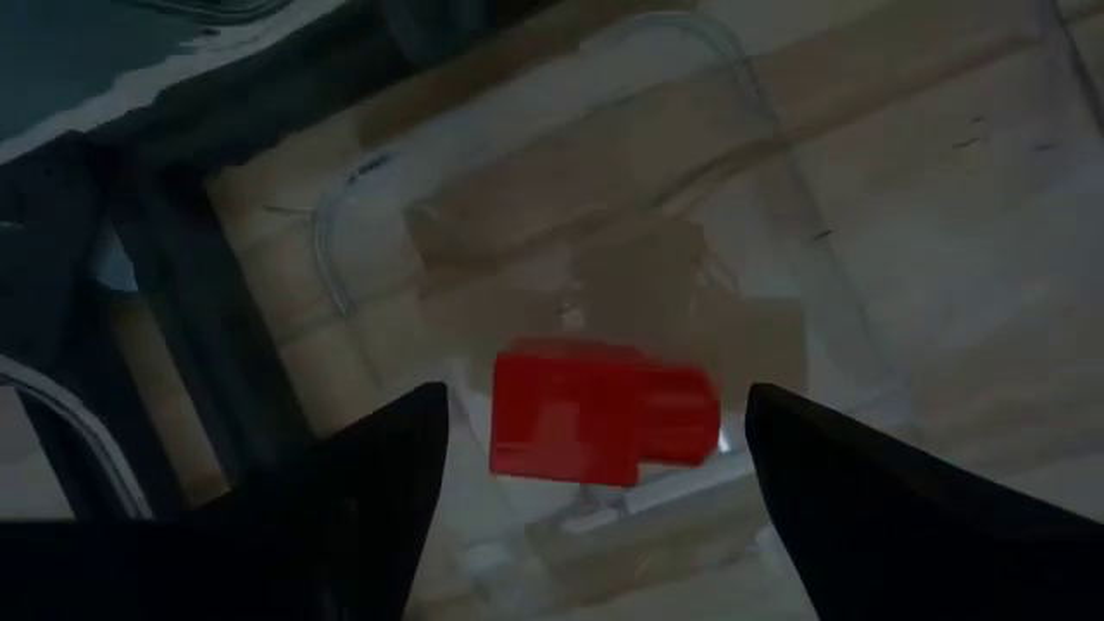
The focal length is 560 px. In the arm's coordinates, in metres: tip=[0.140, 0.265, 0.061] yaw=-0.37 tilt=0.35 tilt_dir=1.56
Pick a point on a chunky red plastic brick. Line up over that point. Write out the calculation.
Chunky red plastic brick: pixel (602, 411)
Where the gripper would land: (613, 387)
Gap right in the picture ≈ -0.003 m
Gap up in the picture ≈ -0.006 m
Picture right, in the arm's axes = (cos(yaw), sin(yaw)) = (cos(-0.37), sin(-0.37)) = (0.932, -0.362)
Picture up, in the arm's axes = (-sin(yaw), cos(yaw)) = (0.362, 0.932)
Move = gap right × picture right + gap up × picture up = -0.003 × (0.932, -0.362) + (-0.006) × (0.362, 0.932) = (-0.005, -0.005) m
Target = tip + move = (0.140, 0.265) + (-0.005, -0.005) = (0.135, 0.260) m
Length of the move = √((-0.005)² + (-0.005)²) = 0.007 m
Lined up already (within 0.02 m)? 0.007 < 0.02, so yes
